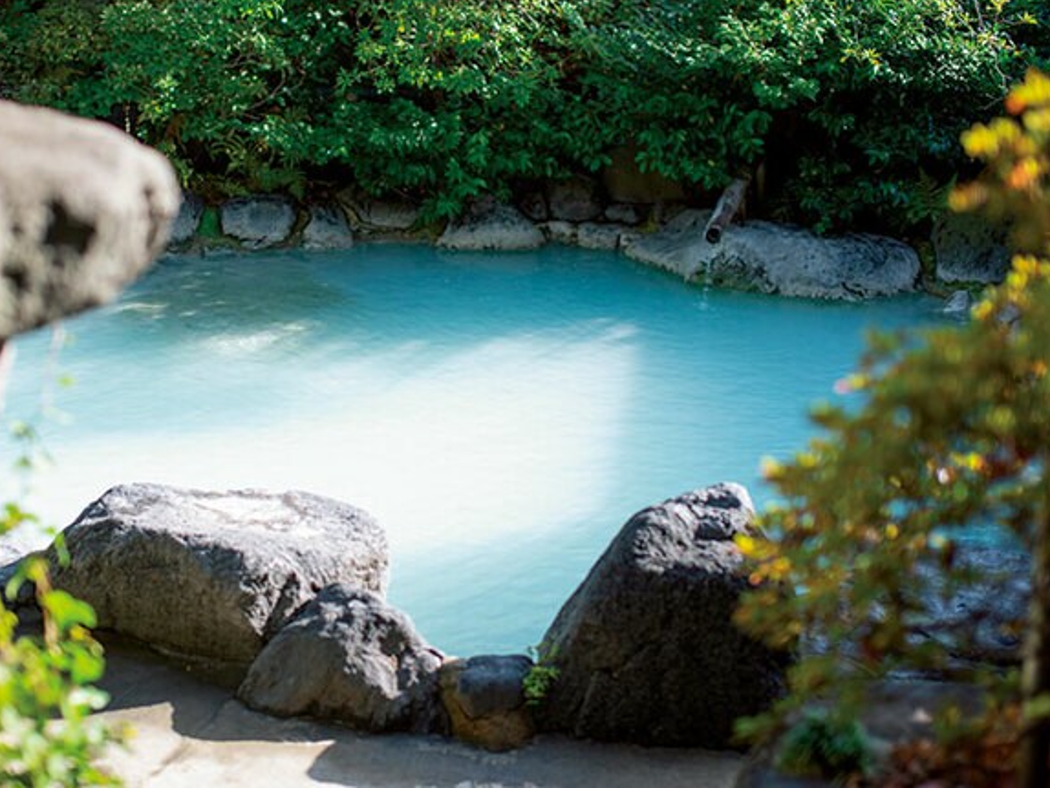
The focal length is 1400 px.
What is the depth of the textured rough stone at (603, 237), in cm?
1096.1
